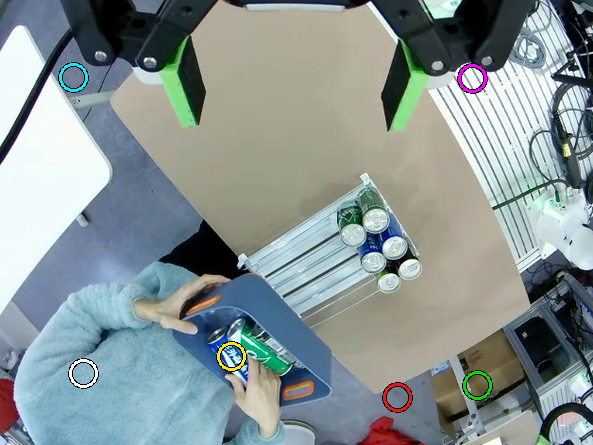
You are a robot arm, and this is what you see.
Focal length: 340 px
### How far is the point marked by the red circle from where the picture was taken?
228.1 centimetres.

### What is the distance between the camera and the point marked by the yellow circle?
60.6 centimetres.

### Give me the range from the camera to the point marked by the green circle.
170.6 centimetres.

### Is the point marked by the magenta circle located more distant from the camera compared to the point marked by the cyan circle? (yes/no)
No.

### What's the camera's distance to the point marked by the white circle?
50.1 centimetres.

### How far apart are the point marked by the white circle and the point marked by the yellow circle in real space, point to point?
29.5 centimetres.

